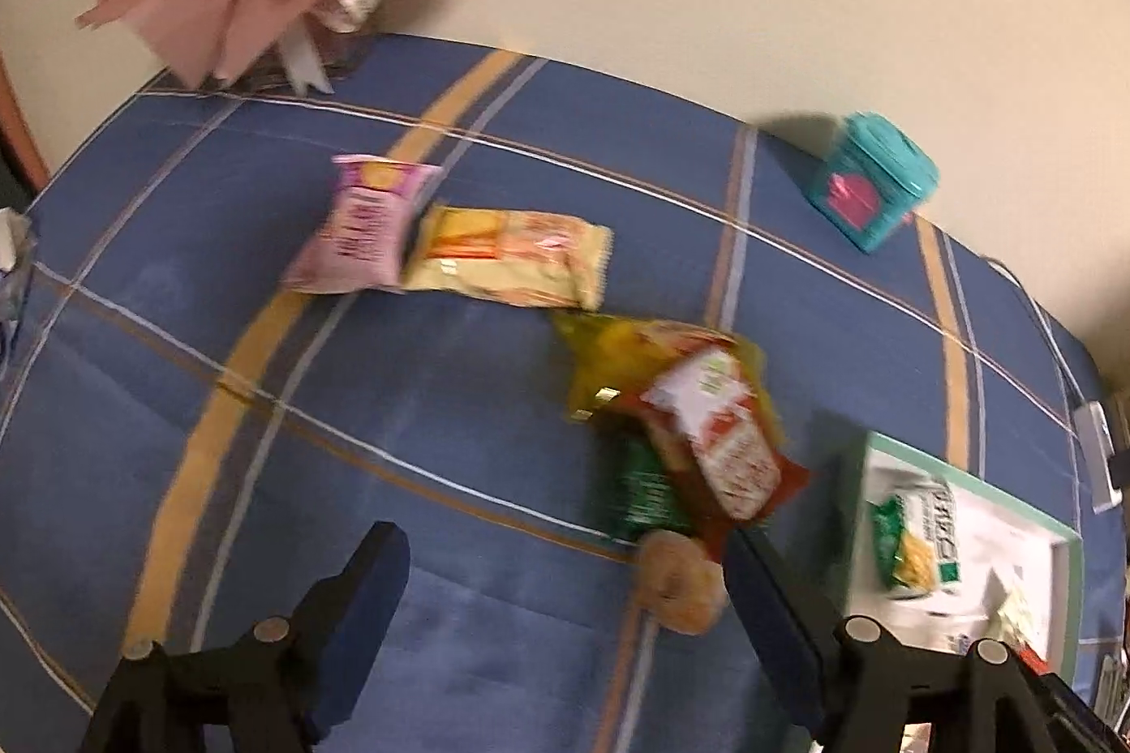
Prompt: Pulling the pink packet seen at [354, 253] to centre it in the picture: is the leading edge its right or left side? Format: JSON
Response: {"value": "right"}

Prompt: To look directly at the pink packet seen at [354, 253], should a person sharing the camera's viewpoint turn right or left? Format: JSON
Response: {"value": "left"}

